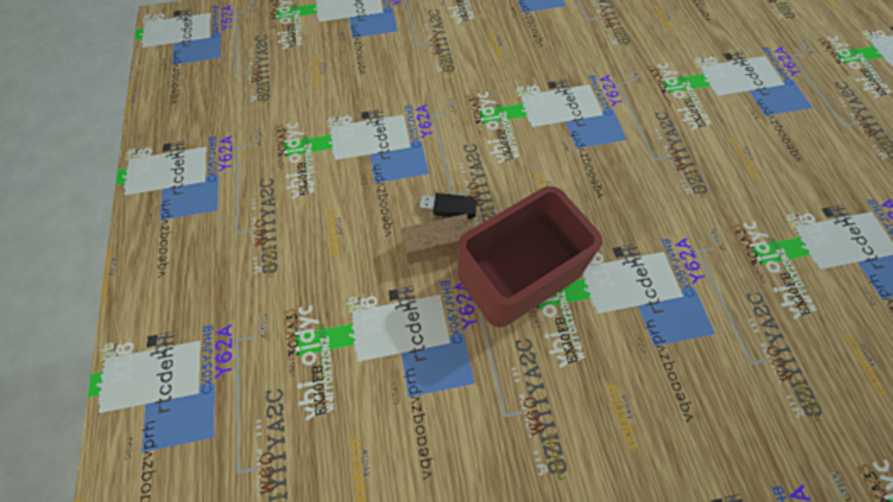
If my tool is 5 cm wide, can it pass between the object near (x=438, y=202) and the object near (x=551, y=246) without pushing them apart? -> No.
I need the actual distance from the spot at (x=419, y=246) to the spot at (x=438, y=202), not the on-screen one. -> Approximately 5 cm.
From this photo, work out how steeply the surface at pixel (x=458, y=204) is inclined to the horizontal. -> Approximately 0°.
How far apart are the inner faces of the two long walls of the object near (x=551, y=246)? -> Approximately 5 cm.
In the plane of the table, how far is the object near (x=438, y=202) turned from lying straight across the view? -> Approximately 8°.
